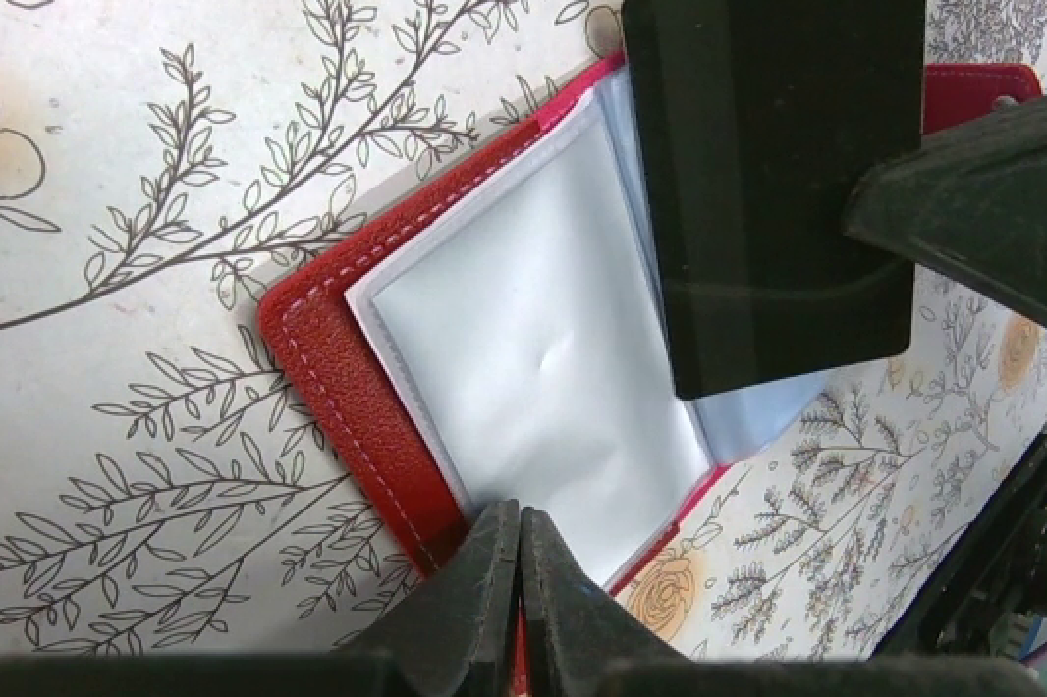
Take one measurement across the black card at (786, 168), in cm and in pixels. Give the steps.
Physical size ≈ 5.2 cm
Edges: (648, 188), (915, 150)
Size in the image = sqrt((915 - 648)^2 + (188 - 150)^2) = 270 px
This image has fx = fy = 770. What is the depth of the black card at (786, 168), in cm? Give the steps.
Depth = focal length * physical size / size in the image = 770 * 5.2 / 270 = 14.8 cm
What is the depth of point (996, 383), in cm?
31.1
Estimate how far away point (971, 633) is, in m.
0.353
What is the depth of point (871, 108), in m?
0.144
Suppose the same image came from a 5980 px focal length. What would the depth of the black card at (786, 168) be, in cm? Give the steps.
Depth = focal length * physical size / size in the image = 5980 * 5.2 / 270 = 115.2 cm
